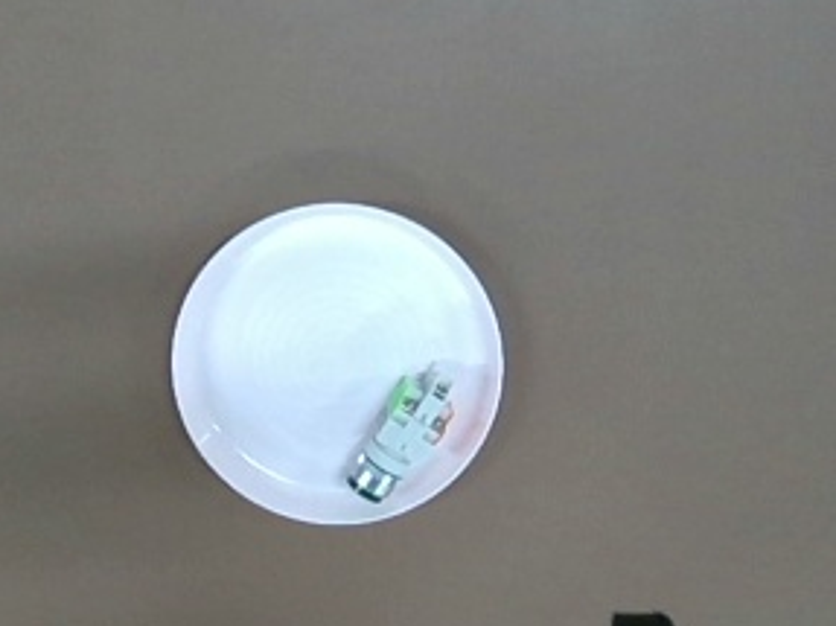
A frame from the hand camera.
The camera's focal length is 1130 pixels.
Any idea how wide the pale plate is in cm? Digits only.
Answer:
18.3
What's the depth of the pale plate in this frame in cm? Digits only.
Answer:
63.1
